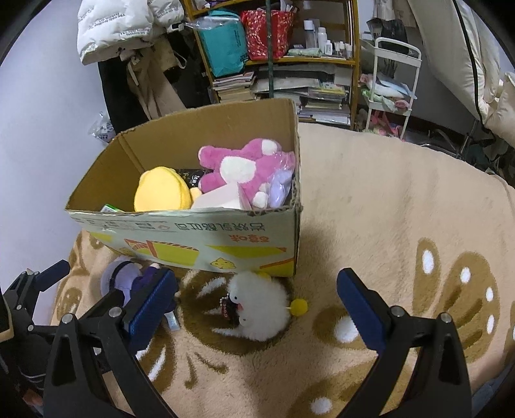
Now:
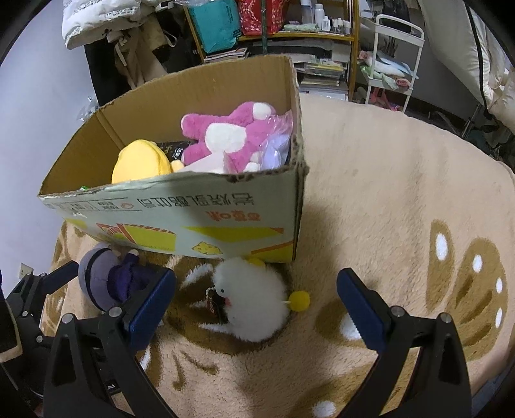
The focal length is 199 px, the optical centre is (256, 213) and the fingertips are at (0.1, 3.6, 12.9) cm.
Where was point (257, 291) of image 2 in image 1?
[264, 297]
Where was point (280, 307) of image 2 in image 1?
[283, 312]
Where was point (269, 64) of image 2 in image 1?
[276, 106]
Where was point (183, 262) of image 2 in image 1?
[199, 275]
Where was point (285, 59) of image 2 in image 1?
[289, 101]
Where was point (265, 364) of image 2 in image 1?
[270, 362]
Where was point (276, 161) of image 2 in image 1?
[281, 193]
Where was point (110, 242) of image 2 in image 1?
[131, 256]
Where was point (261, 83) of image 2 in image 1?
[269, 122]
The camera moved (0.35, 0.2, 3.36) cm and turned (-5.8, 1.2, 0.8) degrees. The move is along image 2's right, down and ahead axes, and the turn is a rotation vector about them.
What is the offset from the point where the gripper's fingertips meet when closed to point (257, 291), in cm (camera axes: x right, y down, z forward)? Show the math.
Match in image 1: (264, 297)
Lens distortion: too large to triangulate
Estimated depth: about 12.1 cm
Right of the camera: about 0.0 cm
Down from the camera: about 5.0 cm
Offset = (right, down, depth) - fingertips = (0.0, 5.0, 12.1) - (0.1, 3.6, 12.9) = (-0.1, 1.4, -0.8) cm
Between the fingers? maybe
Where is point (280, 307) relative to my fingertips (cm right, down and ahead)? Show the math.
Match in image 1: (283, 312)
Lens distortion: too large to triangulate
Estimated depth: about 11.8 cm
Right of the camera: about 1.5 cm
Down from the camera: about 6.1 cm
Offset = (right, down, depth) - fingertips = (1.5, 6.1, 11.8) - (0.1, 3.6, 12.9) = (1.4, 2.5, -1.1) cm
Between the fingers? no
